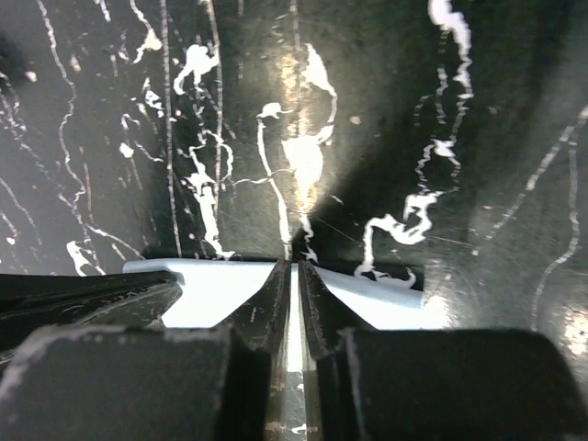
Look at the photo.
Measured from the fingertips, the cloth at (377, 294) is 35 mm away.
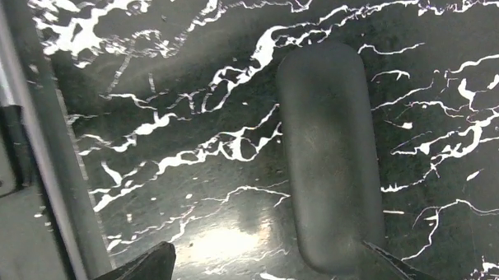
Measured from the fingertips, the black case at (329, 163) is 101 mm away.
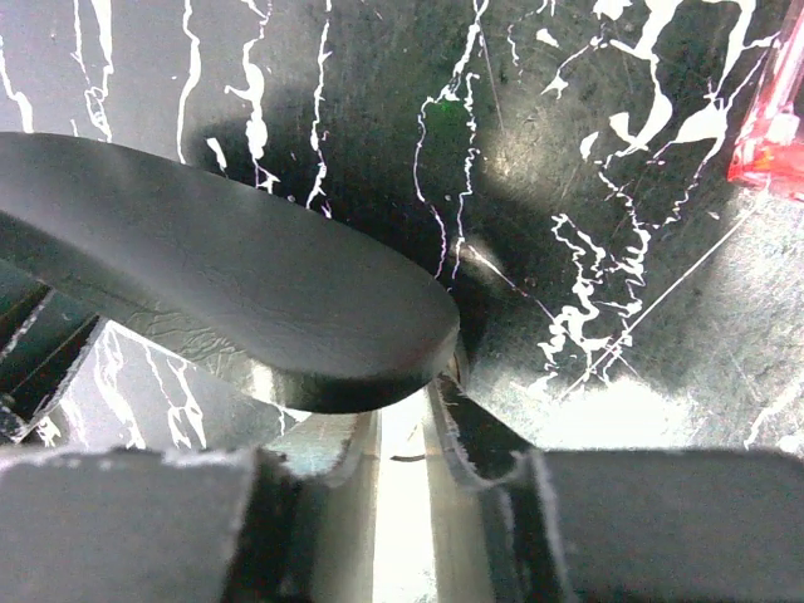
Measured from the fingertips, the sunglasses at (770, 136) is 104 mm away.
